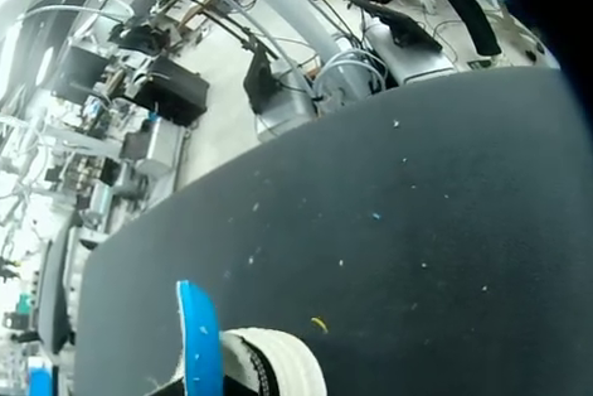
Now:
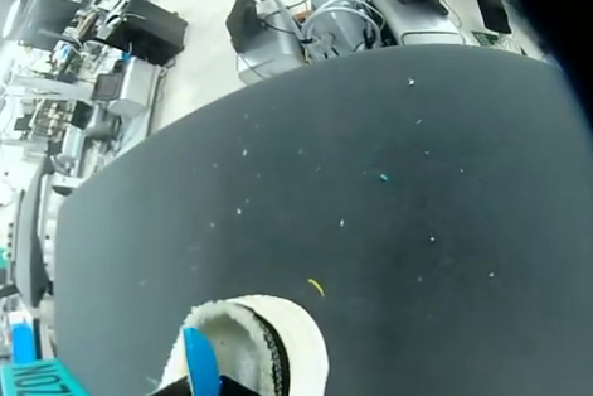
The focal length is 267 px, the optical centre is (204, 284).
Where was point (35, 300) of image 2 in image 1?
[56, 348]
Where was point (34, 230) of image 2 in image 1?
[60, 280]
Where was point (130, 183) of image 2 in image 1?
[154, 237]
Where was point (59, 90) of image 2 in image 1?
[89, 145]
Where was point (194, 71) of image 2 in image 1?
[216, 133]
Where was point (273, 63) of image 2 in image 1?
[289, 123]
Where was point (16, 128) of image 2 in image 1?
[47, 178]
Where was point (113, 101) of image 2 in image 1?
[141, 160]
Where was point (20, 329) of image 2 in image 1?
[38, 373]
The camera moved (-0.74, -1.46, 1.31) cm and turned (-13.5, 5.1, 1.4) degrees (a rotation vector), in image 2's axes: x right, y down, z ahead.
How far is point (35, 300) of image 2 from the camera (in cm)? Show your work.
Same point in image 1: (56, 348)
Lens distortion: too large to triangulate
Depth: about 106.1 cm
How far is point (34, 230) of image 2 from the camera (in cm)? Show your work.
Same point in image 1: (60, 280)
Lens distortion: too large to triangulate
Depth: about 101.6 cm
